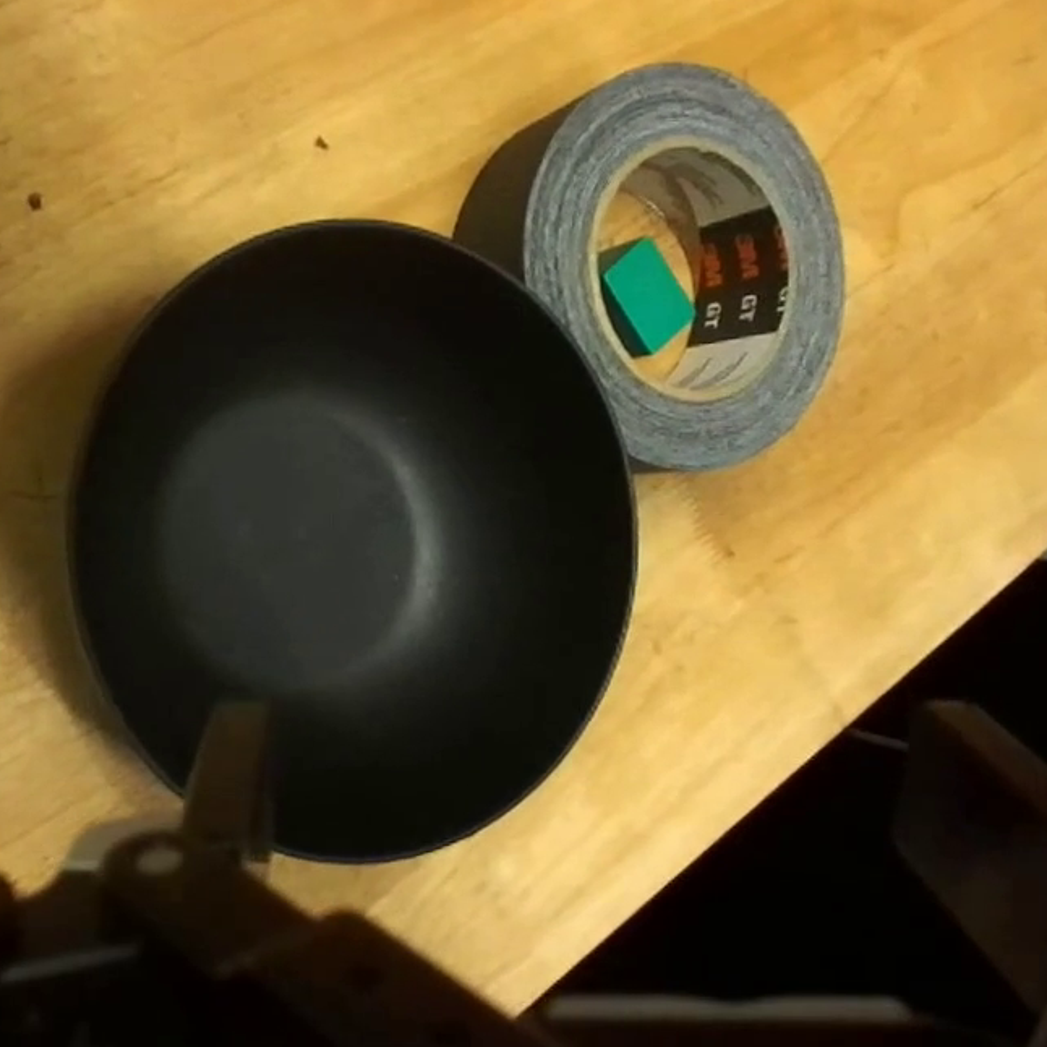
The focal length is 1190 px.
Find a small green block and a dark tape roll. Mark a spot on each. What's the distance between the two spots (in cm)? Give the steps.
Small green block: at (649, 305), depth ≈ 38.9 cm
Dark tape roll: at (670, 138), depth ≈ 37.1 cm
Offset in the image plane ≈ 4.8 cm
Depth offset = 38.9 − 37.1 = 1.8 cm
Distance = √(offset in the image plane² + depth offset²) = √(4.8² + 1.8²) = 5.1 cm
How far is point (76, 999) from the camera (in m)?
0.113
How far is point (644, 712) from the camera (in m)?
0.440
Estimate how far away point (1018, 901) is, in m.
0.135
